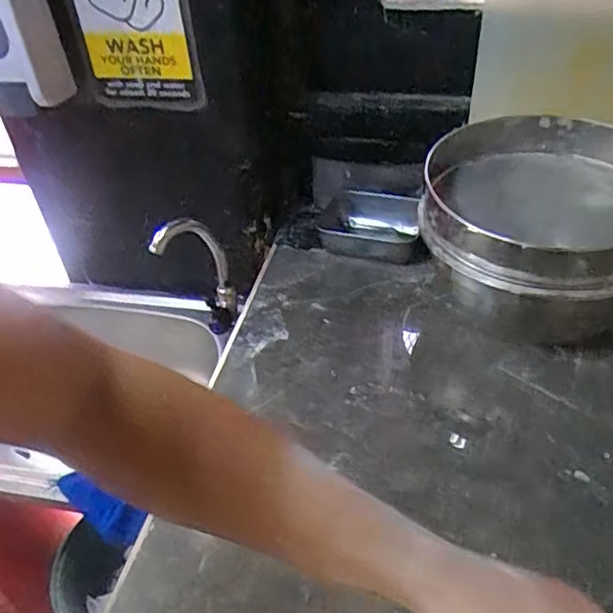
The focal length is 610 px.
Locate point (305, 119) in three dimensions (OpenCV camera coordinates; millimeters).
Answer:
(-2, -250, 810)

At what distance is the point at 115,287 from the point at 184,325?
0.363 ft

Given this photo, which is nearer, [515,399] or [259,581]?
[259,581]

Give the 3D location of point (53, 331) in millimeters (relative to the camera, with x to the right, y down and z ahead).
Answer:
(-163, 16, 391)

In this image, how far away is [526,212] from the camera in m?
0.752

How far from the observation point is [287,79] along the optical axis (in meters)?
0.778

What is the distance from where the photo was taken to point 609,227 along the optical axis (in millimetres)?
714

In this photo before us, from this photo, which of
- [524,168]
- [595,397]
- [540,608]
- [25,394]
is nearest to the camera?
[540,608]

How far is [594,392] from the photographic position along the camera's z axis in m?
0.643

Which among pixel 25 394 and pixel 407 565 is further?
pixel 25 394

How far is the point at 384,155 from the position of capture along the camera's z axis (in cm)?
75.0

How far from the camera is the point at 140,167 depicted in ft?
2.468

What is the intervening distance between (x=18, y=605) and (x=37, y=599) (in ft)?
0.156

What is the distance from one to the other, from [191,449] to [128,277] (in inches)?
19.77

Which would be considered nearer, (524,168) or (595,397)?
(595,397)

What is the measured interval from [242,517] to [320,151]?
580 mm

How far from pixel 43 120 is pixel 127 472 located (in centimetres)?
44.5

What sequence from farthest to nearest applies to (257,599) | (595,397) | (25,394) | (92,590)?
(92,590)
(595,397)
(257,599)
(25,394)

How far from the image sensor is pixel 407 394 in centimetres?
61.7

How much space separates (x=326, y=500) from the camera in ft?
1.202

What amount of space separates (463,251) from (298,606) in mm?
349

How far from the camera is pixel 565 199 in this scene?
0.725 metres

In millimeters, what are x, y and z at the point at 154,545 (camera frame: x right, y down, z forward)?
(-129, 204, 517)
